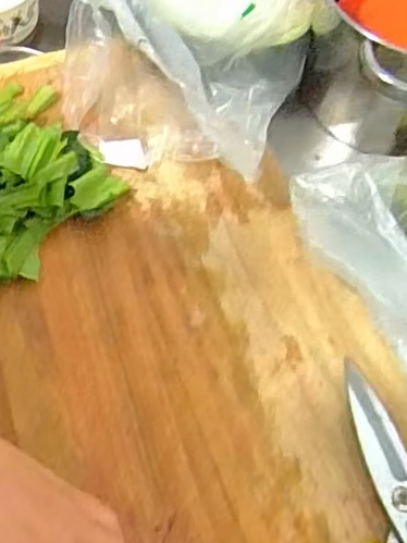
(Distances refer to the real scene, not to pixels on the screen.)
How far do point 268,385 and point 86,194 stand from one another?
179mm

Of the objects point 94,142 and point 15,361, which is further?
point 94,142

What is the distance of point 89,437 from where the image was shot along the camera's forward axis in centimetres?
42.8

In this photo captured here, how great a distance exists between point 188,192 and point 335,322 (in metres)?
0.138

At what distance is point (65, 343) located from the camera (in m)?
0.458

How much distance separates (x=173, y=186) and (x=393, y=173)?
0.521 ft

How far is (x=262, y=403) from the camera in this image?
44.3cm

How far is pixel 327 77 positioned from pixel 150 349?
0.282m

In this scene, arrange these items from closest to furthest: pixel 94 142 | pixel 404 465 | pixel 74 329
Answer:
1. pixel 404 465
2. pixel 74 329
3. pixel 94 142

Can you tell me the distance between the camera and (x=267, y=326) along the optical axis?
1.530ft

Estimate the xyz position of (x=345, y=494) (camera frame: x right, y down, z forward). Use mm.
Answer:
(79, 125, 420)

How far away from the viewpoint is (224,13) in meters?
0.562

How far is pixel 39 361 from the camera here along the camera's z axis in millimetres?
451

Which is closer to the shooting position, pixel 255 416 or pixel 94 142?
pixel 255 416

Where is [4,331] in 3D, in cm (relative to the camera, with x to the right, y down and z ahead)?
(-12.9, 3.8, 45.7)

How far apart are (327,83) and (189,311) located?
0.246 m

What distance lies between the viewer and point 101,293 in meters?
0.473

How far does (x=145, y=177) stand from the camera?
1.681 feet

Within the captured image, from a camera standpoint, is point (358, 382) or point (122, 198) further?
point (122, 198)

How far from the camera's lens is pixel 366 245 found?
0.431 metres

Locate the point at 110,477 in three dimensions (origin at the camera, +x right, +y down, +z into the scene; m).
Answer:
(-0.054, 0.117, 0.416)

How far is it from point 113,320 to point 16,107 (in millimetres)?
186

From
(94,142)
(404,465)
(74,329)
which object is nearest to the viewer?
(404,465)
